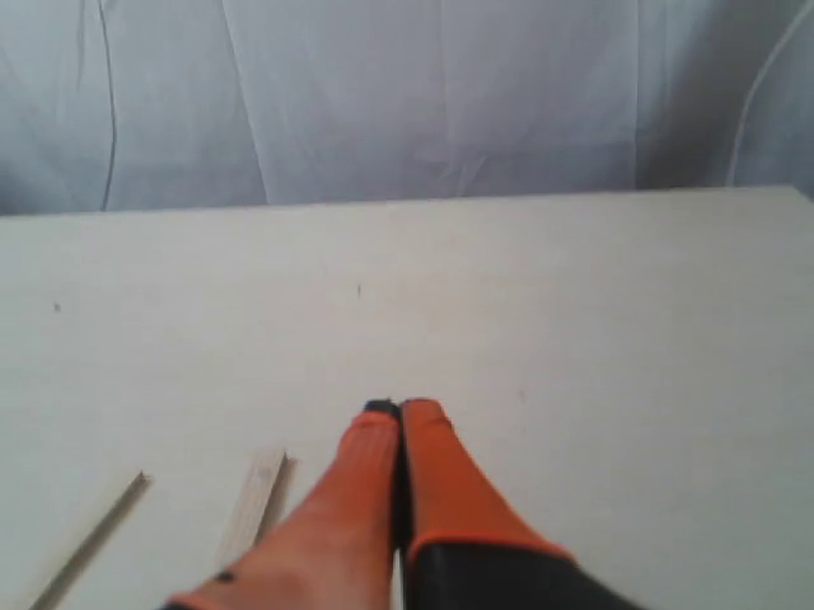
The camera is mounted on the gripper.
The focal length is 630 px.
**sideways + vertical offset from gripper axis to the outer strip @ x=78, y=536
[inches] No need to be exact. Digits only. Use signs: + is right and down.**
[-7, 7]

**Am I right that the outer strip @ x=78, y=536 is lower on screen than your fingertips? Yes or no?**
yes

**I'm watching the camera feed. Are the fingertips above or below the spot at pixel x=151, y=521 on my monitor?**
above

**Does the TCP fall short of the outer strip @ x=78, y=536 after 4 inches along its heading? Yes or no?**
yes

